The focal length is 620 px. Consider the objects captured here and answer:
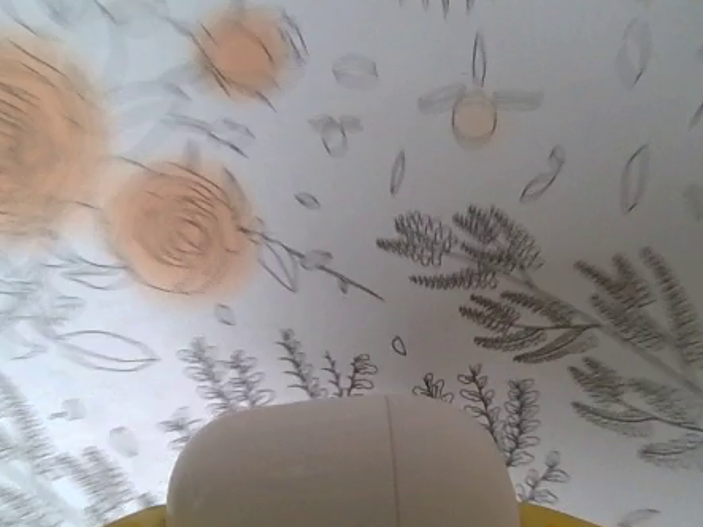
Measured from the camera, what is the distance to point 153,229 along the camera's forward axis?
0.131m

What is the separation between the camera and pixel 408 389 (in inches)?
5.22

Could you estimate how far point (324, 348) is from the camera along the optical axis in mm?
132

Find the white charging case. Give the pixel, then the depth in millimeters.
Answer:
[340, 511], 68 millimeters

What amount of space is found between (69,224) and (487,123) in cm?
9.0

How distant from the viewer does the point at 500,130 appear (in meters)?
0.129

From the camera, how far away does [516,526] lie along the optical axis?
0.241 feet

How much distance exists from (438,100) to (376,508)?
0.087m

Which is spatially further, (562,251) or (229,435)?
(562,251)

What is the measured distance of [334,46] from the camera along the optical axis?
0.419ft

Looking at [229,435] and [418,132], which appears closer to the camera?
[229,435]

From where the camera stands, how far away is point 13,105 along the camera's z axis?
0.423 ft

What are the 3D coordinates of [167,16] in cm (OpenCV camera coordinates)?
(-3.7, -5.0, 12.7)

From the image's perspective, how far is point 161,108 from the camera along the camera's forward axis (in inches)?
5.07

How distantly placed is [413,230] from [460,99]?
2.8 cm

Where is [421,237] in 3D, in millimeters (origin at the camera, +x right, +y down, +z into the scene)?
(14, -5, 130)

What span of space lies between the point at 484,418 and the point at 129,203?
0.089 metres
